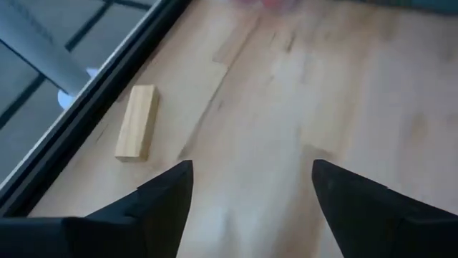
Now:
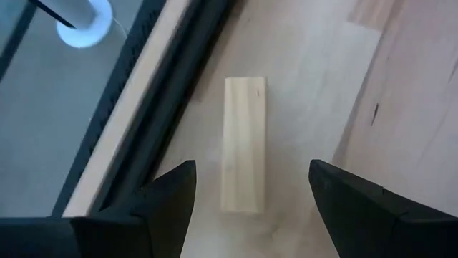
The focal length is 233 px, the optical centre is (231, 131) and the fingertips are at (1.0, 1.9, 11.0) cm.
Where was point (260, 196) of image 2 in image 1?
[140, 146]
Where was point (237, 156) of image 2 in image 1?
[131, 125]
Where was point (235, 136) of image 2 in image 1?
[131, 115]
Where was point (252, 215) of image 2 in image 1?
[139, 164]
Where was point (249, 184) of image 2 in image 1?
[134, 139]
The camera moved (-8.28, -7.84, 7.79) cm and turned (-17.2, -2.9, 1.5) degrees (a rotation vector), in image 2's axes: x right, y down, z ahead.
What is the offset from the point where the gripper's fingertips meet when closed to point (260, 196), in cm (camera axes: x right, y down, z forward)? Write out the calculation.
Match in image 1: (140, 146)
Lens distortion: small
With the camera's turn undone = (140, 146) rotated by (17.2, 2.9, -1.5) degrees = (151, 78)
Shift in y = 78 - 196 = -118 px
Pixels from centre = 78 - 131 = -53 px
Depth = (focal length * move down - pixels from centre * move ahead) / shift = (233 * (-7.84) - (-53) * 7.79) / (-118) = (-1826.72 - (-412.87)) / (-118) = -1413.85 / (-118) = 12.0 cm
Right of the camera = (x - centre x) * depth / focal length = (260 - 231) * 12.0 / 233 = 1.5 cm
Down from the camera = (y - centre y) * depth / focal length = (196 - 131) * 12.0 / 233 = 3.3 cm
Offset = (right, down, depth) - fingertips = (1.5, 3.3, 12.0) - (1.0, 1.9, 11.0) = (0.5, 1.4, 1.0) cm
Would the fingertips close on that exact spot? maybe
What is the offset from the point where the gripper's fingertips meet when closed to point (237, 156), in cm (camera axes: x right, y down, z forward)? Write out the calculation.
Match in image 1: (131, 125)
Lens distortion: small
With the camera's turn undone = (131, 125) rotated by (17.2, 2.9, -1.5) degrees = (139, 56)
Shift in y = 56 - 156 = -100 px
Pixels from centre = 56 - 131 = -75 px
Depth = (focal length * move down - pixels from centre * move ahead) / shift = (233 * (-7.84) - (-75) * 7.79) / (-100) = (-1826.72 - (-584.25)) / (-100) = -1242.47 / (-100) = 12.4 cm
Right of the camera = (x - centre x) * depth / focal length = (237 - 231) * 12.4 / 233 = 0.3 cm
Down from the camera = (y - centre y) * depth / focal length = (156 - 131) * 12.4 / 233 = 1.3 cm
Offset = (right, down, depth) - fingertips = (0.3, 1.3, 12.4) - (1.0, 1.9, 11.0) = (-0.7, -0.6, 1.4) cm
Would the fingertips close on that exact spot? no
